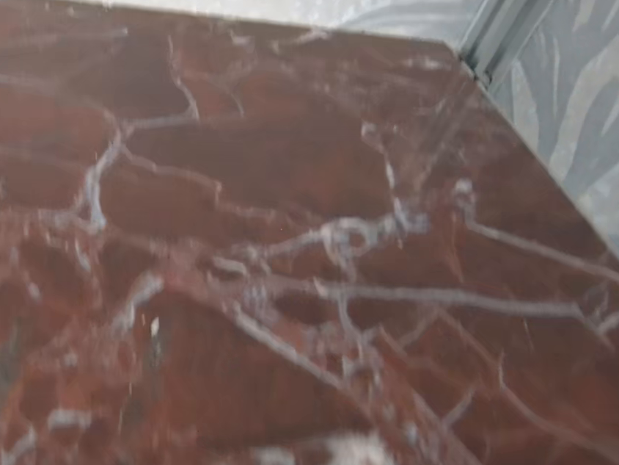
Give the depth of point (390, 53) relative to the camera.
Seen from the camera, point (390, 53) lies at a depth of 42.9 centimetres.

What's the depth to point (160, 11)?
The z-distance from the camera to point (160, 11) is 37.3 centimetres.

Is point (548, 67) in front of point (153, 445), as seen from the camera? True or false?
false

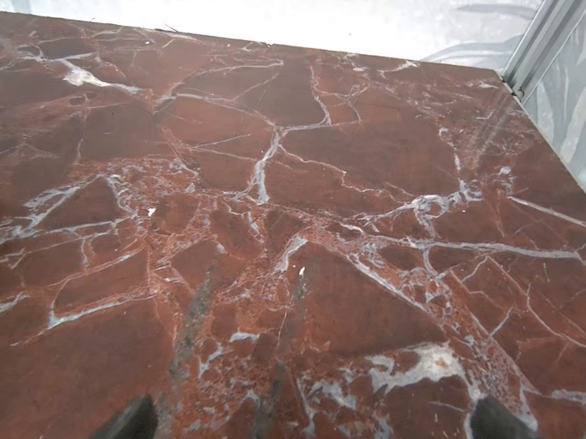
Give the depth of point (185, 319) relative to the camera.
Seen from the camera, point (185, 319) lies at a depth of 17.0 centimetres.

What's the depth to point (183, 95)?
The z-distance from the camera to point (183, 95) is 29.1 centimetres.

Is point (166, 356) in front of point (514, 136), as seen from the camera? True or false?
true

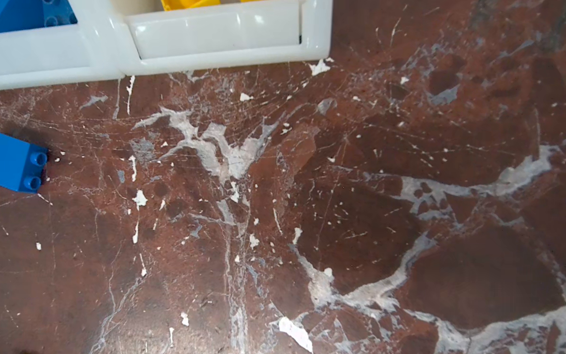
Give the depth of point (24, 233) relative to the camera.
Seen from the camera, point (24, 233) lies at a depth of 21.5 centimetres.

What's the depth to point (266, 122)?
The z-distance from the camera to point (266, 122) is 21.2 centimetres.

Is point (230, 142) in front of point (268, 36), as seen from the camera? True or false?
false

